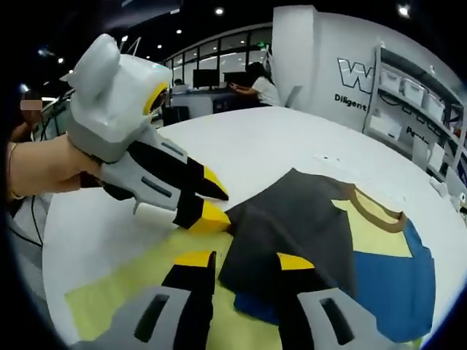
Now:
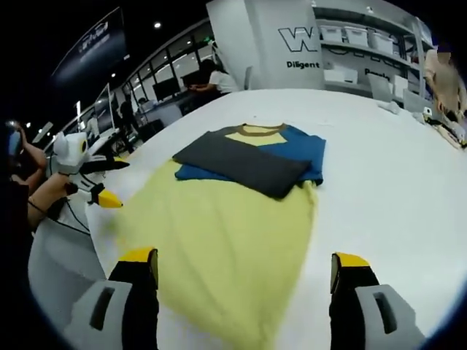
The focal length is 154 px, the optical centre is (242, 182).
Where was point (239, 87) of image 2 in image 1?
[281, 102]
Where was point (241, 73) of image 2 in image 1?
[287, 89]
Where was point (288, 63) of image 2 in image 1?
[336, 95]
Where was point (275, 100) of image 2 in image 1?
[339, 139]
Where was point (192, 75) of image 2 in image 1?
[236, 74]
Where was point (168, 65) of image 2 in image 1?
[215, 58]
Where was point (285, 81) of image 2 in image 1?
[328, 113]
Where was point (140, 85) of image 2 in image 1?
[181, 67]
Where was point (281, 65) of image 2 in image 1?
[328, 95]
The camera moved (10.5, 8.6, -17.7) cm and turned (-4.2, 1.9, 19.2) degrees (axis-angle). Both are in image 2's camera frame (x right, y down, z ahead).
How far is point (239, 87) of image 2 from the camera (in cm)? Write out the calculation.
Match in image 1: (281, 102)
Lens distortion: too large to triangulate
Estimated depth ≈ 214.0 cm
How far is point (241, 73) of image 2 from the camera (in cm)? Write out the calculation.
Match in image 1: (287, 89)
Lens distortion: too large to triangulate
Estimated depth ≈ 199.8 cm
